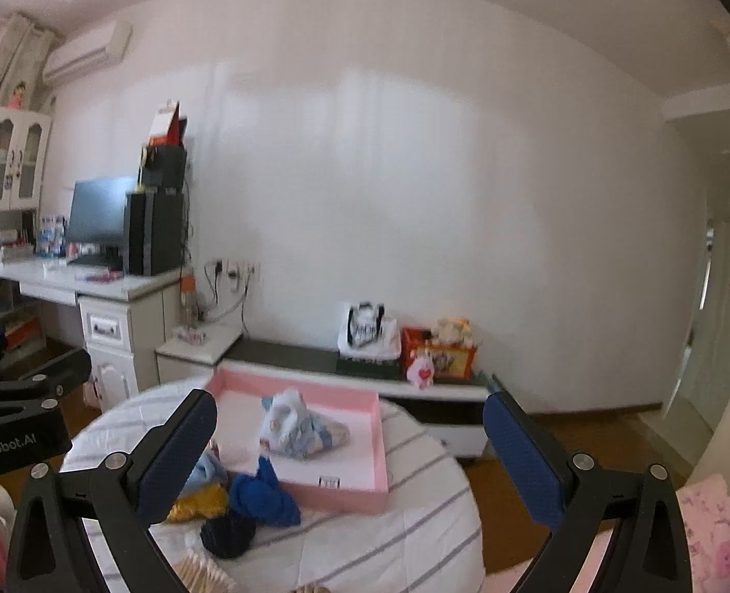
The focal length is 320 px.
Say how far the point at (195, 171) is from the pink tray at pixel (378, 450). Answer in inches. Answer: I get 61.8in.
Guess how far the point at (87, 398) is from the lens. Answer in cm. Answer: 119.0cm, roughly.
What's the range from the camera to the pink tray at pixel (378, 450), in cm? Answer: 42.7cm or so.
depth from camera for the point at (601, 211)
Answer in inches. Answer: Roughly 58.3in from the viewpoint.
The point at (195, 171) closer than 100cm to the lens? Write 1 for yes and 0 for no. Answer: 0
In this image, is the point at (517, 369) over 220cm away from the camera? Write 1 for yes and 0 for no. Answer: 0
